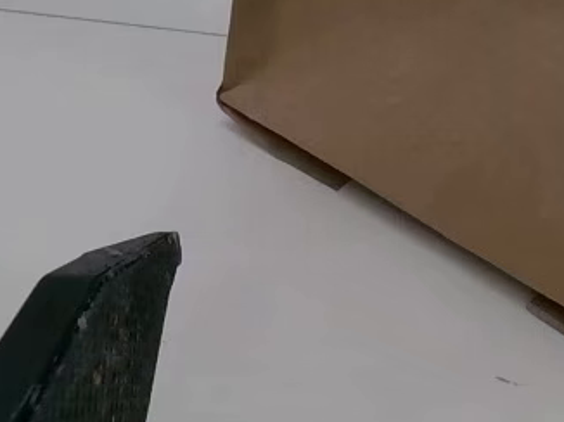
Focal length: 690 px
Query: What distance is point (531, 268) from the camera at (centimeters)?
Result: 19.7 cm
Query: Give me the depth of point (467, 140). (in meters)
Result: 0.201 m
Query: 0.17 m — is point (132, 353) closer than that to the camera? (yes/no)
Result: yes
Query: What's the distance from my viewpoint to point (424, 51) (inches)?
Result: 8.1 in
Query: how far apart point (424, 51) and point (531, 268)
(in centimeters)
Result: 7.3 cm
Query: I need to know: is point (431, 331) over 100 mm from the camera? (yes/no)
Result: yes
